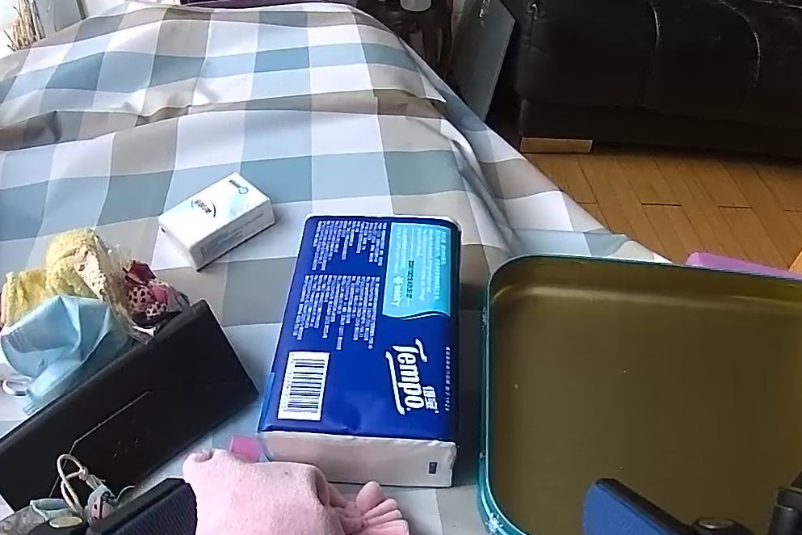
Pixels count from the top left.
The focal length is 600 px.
> For grasp planning, which is the physically smaller object: the small white box at <217, 218> or the blue Tempo tissue pack?
The small white box
> To bring the empty gold tin tray at <688, 384> to the blue face mask, is the motion to the right or to the left in the image?
Left
> Across the image, toward the small white box at <217, 218>, which way does the blue face mask need to go? Left or right?
Right
> Direction check: does moving the black case at <123, 408> to the empty gold tin tray at <688, 384> mean going left or right in the image?
Right
> Relative to the blue Tempo tissue pack, is the small white box at <217, 218> up or down in the image?
Up
> As the image shows it, is the blue Tempo tissue pack left or right of the empty gold tin tray at <688, 384>?
Left
> To get to the empty gold tin tray at <688, 384>, what vertical direction in the photo does the small white box at <217, 218> need to move in?
Down
